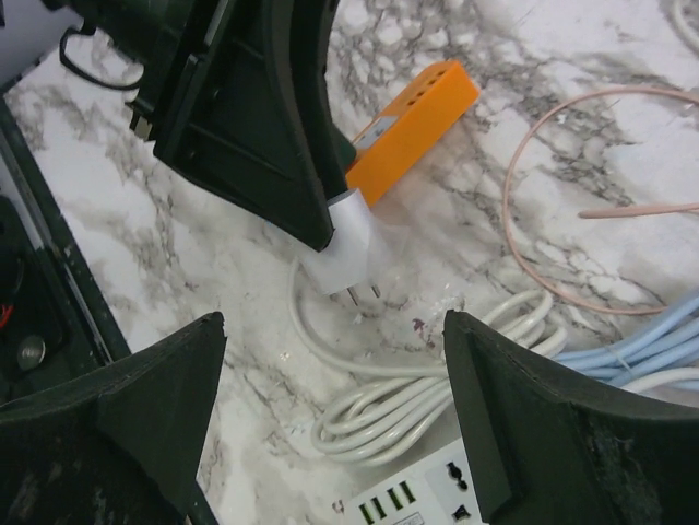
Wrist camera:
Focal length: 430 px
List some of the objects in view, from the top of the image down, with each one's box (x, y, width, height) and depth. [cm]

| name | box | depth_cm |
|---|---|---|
| orange box | [346, 60, 132, 146] | 30.8 |
| coiled white cable | [287, 260, 280, 206] | 27.3 |
| light blue cable | [556, 291, 143, 99] | 24.8 |
| coiled white cable | [623, 368, 76, 26] | 24.1 |
| white power strip | [345, 439, 138, 86] | 24.9 |

